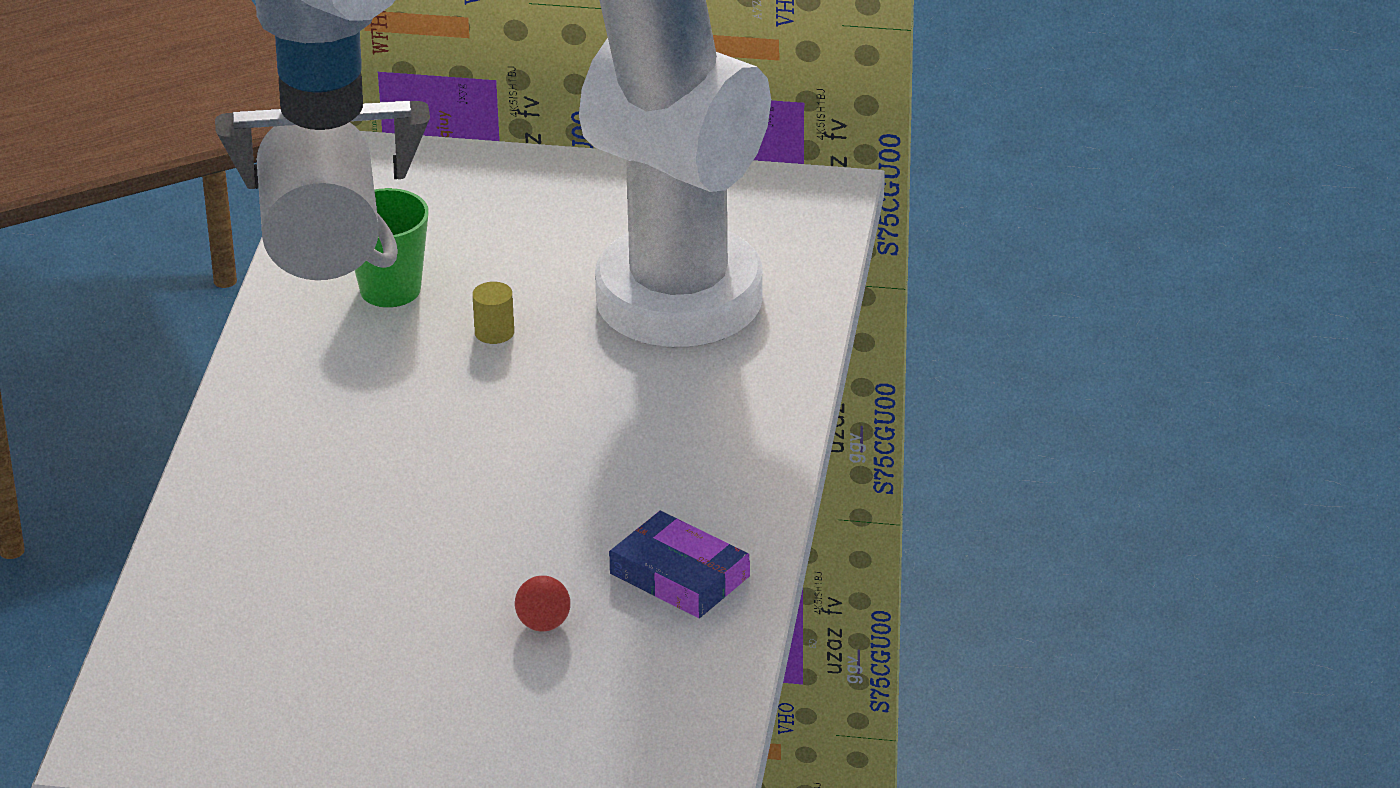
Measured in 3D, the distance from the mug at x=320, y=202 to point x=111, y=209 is 2.22 metres.
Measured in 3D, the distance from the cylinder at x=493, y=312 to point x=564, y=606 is 0.37 metres.
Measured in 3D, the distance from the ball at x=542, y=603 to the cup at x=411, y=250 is 0.43 metres.
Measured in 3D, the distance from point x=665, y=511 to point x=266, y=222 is 0.46 metres.
